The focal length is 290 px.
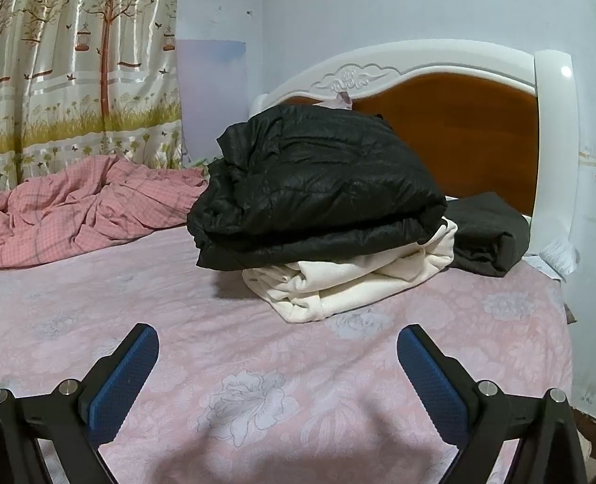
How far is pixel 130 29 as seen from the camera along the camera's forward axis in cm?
91.9

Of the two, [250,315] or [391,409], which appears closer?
[391,409]

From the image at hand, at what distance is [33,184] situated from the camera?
58.0 cm

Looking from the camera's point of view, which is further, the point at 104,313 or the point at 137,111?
the point at 137,111

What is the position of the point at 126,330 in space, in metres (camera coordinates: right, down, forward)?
(-0.203, 0.107, 0.288)

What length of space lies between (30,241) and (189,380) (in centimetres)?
57.5

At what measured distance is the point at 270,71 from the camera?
134.6cm

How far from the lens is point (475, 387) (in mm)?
65

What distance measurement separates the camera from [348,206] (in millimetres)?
284

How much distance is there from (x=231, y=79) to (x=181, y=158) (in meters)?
0.516

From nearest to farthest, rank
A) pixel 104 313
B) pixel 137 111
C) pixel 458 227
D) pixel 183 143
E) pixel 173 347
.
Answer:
pixel 173 347 < pixel 104 313 < pixel 458 227 < pixel 137 111 < pixel 183 143

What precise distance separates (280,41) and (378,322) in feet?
4.764

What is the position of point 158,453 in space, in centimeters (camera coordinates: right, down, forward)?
(-9.3, 14.8, 14.1)

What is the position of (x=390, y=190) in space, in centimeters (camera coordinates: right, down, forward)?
(9.4, -5.1, 27.8)

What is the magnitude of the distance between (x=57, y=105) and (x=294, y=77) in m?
1.078

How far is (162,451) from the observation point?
0.472 ft

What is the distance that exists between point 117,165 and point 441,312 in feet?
3.197

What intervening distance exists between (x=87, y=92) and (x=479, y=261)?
1461 millimetres

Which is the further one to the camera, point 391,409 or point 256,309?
point 256,309

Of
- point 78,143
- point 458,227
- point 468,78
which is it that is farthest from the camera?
point 78,143

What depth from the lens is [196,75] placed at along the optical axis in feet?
4.079

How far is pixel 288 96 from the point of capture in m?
1.176

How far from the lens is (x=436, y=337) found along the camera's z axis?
255mm
